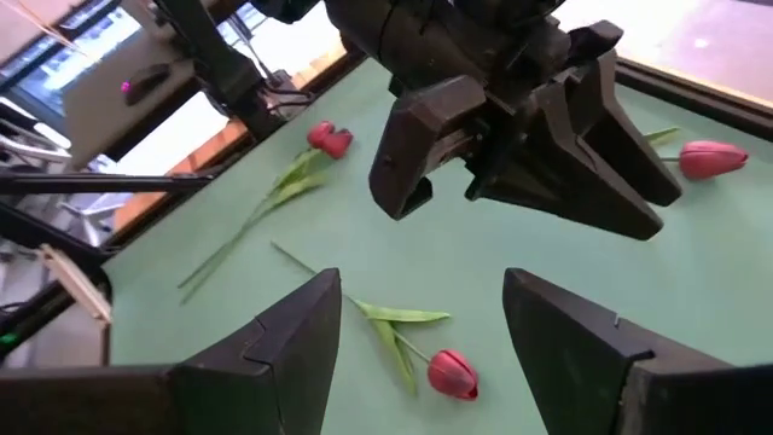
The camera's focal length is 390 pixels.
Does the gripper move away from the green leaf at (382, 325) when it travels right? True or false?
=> true
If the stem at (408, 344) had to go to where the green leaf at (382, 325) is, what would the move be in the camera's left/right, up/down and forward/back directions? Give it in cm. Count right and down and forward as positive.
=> -2.5, -1.3, 1.8
